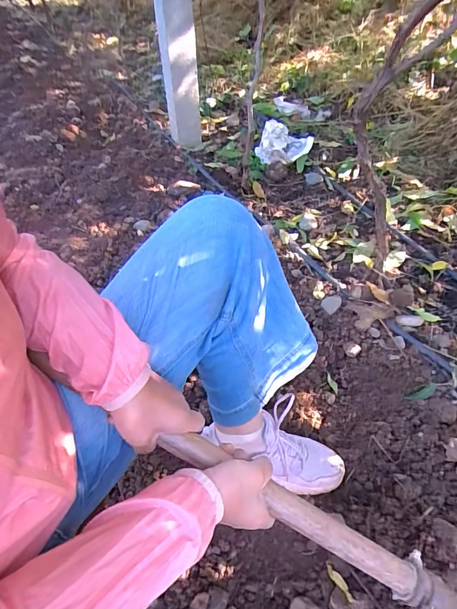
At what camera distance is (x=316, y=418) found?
0.780m

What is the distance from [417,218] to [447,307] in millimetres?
365

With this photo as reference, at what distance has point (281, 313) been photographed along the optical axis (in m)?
0.584

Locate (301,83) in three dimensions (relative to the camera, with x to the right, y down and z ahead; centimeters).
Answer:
(32.9, -100.3, 174.7)

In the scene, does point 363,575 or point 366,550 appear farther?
point 363,575

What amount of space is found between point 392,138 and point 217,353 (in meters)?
1.267

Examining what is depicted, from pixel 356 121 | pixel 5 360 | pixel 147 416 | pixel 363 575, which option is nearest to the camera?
pixel 5 360

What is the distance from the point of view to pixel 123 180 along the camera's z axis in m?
1.335

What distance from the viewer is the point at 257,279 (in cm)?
48.8

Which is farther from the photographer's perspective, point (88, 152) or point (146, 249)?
point (88, 152)

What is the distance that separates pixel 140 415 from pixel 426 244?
41.51 inches

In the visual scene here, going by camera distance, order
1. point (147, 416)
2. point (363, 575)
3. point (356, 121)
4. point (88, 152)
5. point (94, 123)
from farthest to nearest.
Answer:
1. point (94, 123)
2. point (88, 152)
3. point (356, 121)
4. point (363, 575)
5. point (147, 416)

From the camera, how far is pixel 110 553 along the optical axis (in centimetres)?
31.2

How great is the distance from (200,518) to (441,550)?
1.400 ft

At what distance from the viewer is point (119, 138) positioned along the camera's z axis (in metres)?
1.584

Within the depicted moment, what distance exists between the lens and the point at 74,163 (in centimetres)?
149.5

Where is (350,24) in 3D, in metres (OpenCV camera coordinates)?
(0.539, -1.241, 1.705)

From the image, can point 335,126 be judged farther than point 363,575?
Yes

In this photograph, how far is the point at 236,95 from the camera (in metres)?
1.776

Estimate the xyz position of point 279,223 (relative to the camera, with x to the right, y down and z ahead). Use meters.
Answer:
(0.163, -0.259, 1.225)

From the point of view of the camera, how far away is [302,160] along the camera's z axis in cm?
143.2

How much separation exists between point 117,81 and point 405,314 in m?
1.886

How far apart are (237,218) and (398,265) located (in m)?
0.788
